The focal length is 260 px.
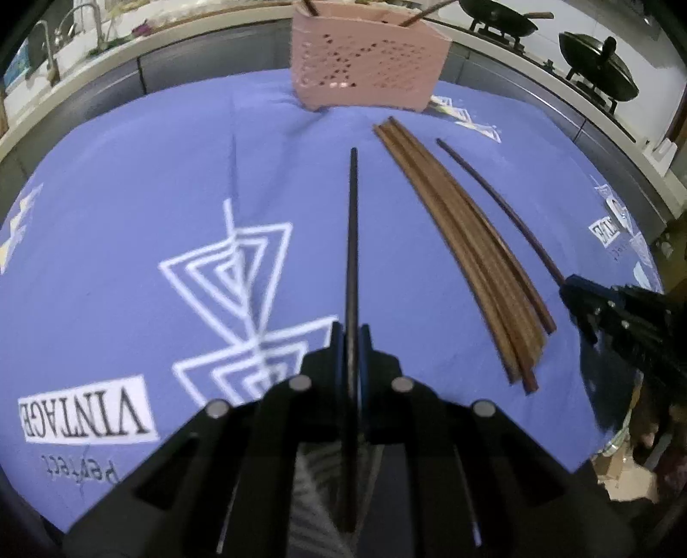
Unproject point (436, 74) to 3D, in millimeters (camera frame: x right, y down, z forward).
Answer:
(103, -228, 231)

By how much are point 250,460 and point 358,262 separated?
0.119 metres

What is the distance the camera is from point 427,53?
203mm

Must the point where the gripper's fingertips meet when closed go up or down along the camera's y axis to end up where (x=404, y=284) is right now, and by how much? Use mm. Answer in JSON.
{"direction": "up", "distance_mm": 28}

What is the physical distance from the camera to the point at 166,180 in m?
0.163

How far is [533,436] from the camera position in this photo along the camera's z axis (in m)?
0.110

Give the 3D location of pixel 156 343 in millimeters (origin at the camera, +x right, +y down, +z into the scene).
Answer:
(-101, 38, 110)

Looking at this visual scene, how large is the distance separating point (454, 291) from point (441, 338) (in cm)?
3.2

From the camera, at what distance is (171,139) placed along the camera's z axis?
0.190 metres

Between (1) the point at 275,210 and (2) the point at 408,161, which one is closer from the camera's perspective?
(1) the point at 275,210

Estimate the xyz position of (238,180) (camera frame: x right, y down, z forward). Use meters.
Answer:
(-0.079, -0.066, 0.170)

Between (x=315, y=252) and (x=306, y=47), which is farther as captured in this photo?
(x=306, y=47)

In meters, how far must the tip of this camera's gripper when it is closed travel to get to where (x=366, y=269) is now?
0.043

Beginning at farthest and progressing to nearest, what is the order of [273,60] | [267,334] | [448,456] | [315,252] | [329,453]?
[273,60], [315,252], [267,334], [329,453], [448,456]

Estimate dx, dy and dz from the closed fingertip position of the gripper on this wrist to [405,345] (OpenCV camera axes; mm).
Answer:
(30, 4, 2)

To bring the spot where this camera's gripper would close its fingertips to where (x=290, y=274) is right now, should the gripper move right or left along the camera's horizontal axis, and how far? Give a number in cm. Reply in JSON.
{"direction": "left", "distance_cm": 3.1}

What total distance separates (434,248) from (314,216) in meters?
0.080

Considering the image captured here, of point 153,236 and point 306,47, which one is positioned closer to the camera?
point 153,236

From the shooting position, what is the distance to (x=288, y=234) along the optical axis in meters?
0.154

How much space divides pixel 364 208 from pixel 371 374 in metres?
0.116

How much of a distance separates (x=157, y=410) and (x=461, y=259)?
19.8cm

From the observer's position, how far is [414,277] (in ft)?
0.502

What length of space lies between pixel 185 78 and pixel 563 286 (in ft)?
2.613

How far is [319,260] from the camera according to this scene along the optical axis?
0.149 meters

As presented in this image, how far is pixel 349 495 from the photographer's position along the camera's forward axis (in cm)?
7.4

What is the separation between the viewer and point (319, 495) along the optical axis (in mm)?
90

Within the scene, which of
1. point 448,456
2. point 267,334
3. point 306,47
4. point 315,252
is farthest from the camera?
point 306,47
